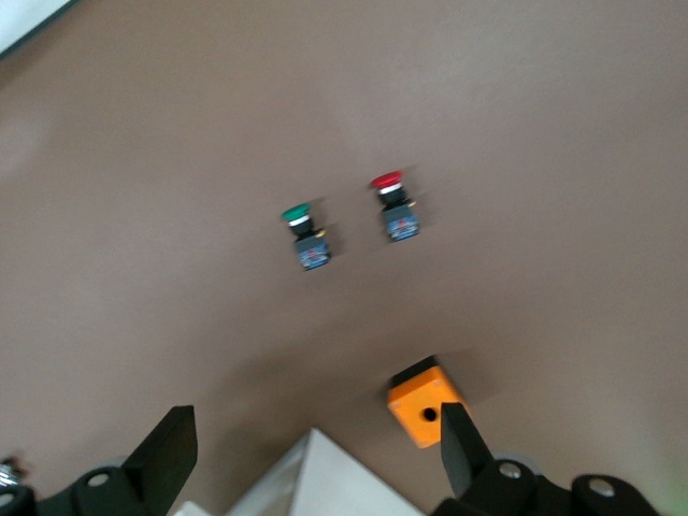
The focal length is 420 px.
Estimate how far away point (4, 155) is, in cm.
55.7
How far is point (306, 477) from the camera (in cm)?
52.0
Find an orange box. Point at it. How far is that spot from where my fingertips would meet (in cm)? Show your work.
Where the fingertips would meet: pixel (319, 411), depth ≈ 16.4 cm
Orange box: pixel (419, 391), depth ≈ 51.6 cm
Forward = object depth - fingertip depth = 51.6 - 16.4 = 35.2 cm
Right of the fingertips ≈ 10.2 cm
Down from the fingertips ≈ 10.4 cm
Total distance = √(forward² + right² + down²) = √(35.2² + 10.2² + 10.4²) = 38.1 cm
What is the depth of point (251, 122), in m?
0.509
